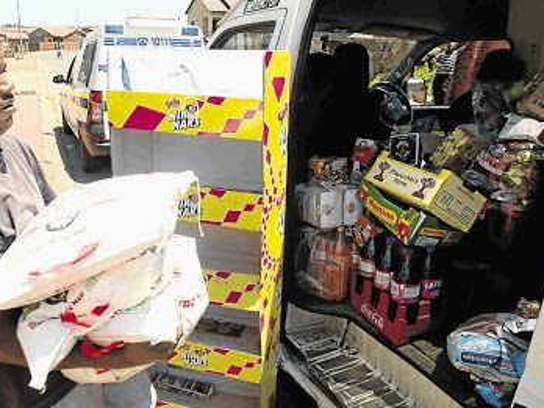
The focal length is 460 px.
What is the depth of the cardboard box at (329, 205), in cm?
262.5
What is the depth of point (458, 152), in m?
2.488
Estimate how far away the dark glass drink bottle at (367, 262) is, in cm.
251.4
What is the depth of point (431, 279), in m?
2.326
